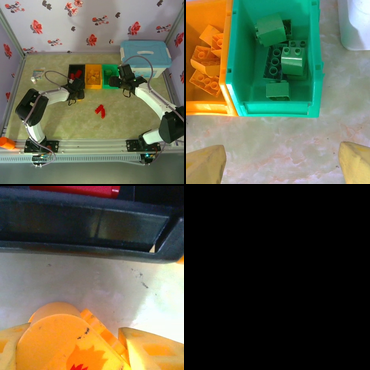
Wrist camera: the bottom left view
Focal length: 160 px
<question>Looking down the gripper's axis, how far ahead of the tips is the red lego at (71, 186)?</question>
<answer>Something like 1.0 cm.</answer>
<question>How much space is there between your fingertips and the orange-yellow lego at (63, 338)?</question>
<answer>The fingertips are 2.9 cm from the orange-yellow lego at (63, 338).</answer>
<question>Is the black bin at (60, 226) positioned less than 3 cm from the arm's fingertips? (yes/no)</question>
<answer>no</answer>
